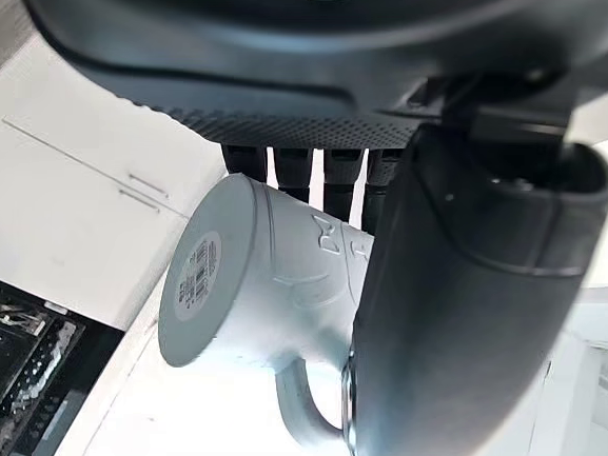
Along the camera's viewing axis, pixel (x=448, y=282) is two inches out.
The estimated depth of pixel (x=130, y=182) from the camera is forty-one inches.
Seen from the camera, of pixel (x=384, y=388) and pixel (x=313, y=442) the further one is pixel (x=313, y=442).
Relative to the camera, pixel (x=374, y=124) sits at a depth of three inches.
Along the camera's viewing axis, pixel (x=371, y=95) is two inches out.
